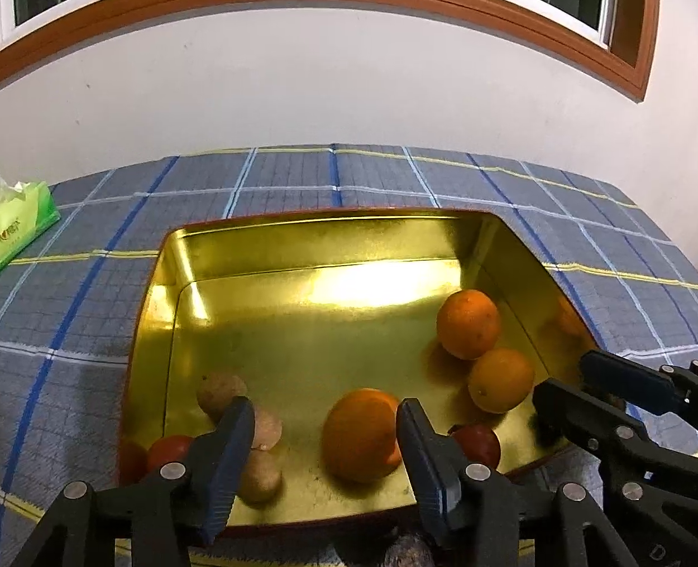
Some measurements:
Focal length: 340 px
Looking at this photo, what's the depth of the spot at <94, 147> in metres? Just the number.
0.466
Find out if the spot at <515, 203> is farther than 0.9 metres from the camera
No
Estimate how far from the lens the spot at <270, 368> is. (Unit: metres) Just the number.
0.186
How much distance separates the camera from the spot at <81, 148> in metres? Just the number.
0.458
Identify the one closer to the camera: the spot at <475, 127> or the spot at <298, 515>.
spot at <298, 515>
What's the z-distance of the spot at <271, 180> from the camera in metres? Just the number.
0.358
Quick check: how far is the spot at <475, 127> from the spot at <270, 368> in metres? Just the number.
0.597
